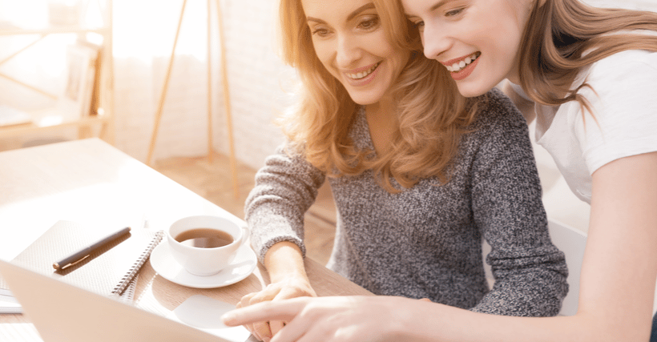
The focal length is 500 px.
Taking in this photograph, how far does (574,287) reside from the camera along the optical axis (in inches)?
37.3

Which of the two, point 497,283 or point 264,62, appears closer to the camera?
point 497,283

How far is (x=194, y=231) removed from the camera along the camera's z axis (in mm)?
738

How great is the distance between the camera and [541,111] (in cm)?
83

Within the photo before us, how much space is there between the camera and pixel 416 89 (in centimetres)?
93

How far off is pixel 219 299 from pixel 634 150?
532 millimetres

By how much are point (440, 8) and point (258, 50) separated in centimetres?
221

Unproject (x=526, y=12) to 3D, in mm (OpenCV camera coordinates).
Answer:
(302, -242, 782)

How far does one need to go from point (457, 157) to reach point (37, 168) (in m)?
0.83

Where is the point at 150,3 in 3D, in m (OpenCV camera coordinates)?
(-0.95, -0.89, 2.64)

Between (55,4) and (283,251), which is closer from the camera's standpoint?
(283,251)

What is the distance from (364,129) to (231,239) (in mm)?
392

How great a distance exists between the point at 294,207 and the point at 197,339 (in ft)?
2.00

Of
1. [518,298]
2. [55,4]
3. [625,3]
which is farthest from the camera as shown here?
[55,4]

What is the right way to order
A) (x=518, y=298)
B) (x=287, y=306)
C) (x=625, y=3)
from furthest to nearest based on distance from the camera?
1. (x=625, y=3)
2. (x=518, y=298)
3. (x=287, y=306)

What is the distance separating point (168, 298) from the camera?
66cm

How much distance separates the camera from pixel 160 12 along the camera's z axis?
2684 mm

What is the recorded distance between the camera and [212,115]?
3.17 m

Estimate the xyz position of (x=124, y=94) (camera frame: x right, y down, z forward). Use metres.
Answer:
(-1.11, -0.41, 2.69)

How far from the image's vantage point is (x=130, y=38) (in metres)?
2.61

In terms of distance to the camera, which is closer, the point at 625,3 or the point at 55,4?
the point at 625,3

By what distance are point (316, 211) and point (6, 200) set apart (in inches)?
64.0

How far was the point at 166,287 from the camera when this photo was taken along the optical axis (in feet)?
2.23
